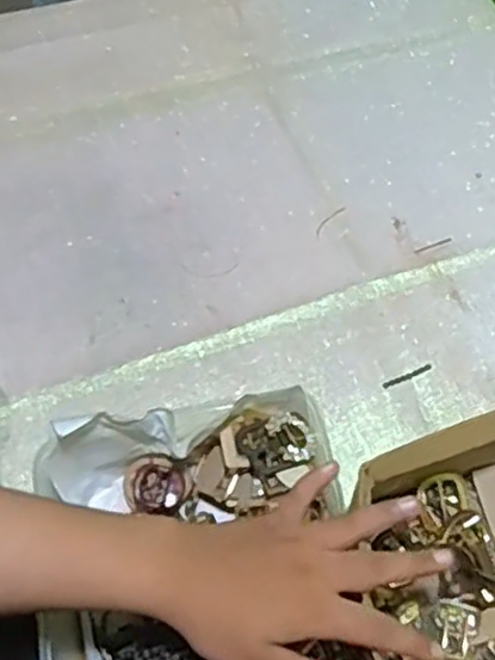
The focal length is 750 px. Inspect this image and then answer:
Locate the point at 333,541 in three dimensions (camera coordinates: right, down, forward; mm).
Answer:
(49, 119, 435)

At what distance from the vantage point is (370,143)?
702 millimetres

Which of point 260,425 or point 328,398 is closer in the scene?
point 260,425

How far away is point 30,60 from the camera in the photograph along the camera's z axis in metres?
0.759

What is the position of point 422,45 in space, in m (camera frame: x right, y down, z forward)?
(0.186, -0.301, 0.758)

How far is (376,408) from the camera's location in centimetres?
59.1

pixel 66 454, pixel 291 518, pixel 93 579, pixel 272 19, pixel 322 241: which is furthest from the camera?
pixel 272 19

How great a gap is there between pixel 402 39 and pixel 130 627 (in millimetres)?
607

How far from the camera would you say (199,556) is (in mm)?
414

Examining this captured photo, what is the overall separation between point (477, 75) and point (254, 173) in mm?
257

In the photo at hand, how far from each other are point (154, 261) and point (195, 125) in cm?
16.2

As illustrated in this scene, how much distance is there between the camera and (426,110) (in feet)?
2.361

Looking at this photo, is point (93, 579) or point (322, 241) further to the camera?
point (322, 241)

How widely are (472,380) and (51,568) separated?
0.359 m

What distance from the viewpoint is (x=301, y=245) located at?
656mm

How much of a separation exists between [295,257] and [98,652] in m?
0.333

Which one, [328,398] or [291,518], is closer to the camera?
[291,518]

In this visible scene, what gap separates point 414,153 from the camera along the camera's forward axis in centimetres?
69.5

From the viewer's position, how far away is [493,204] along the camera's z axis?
66.7 centimetres

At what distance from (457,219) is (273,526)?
35.3 centimetres

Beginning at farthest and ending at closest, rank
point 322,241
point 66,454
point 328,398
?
point 322,241 → point 328,398 → point 66,454

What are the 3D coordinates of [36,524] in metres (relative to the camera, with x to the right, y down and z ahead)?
(-0.104, 0.095, 0.390)

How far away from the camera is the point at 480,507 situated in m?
0.542
